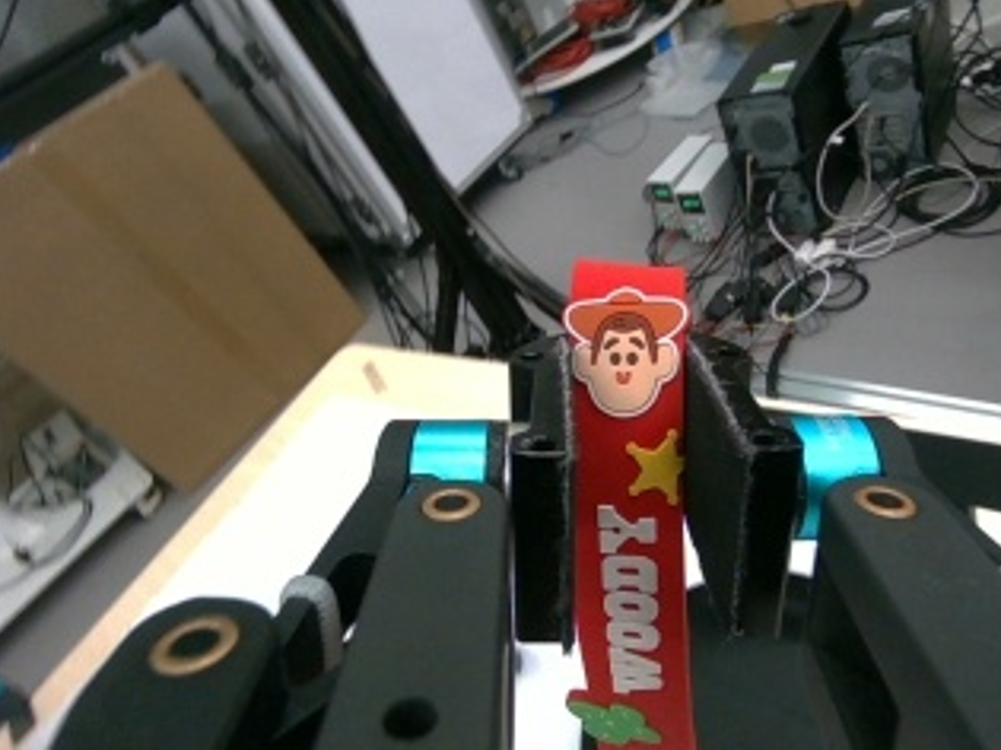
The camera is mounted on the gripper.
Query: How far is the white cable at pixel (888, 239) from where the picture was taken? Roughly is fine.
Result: 142cm
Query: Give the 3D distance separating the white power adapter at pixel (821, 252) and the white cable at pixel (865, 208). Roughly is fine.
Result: 17cm
